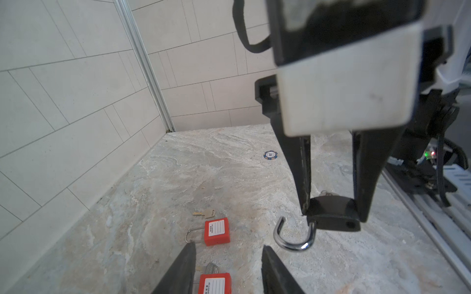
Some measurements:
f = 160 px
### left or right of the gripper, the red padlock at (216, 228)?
left

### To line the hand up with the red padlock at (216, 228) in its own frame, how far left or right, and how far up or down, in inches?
left: 0.7 inches, down: 6.4 inches

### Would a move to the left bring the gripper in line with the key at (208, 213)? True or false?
true

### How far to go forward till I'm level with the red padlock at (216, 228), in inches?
approx. 6.2 inches

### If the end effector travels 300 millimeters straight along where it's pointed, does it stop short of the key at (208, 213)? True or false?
false

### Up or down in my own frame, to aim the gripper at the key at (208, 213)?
down

